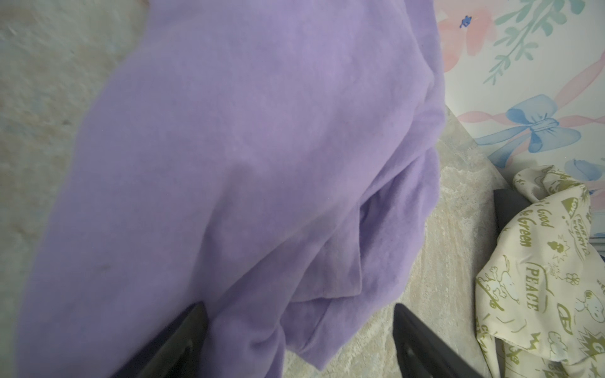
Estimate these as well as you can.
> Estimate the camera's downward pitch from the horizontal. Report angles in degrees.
54
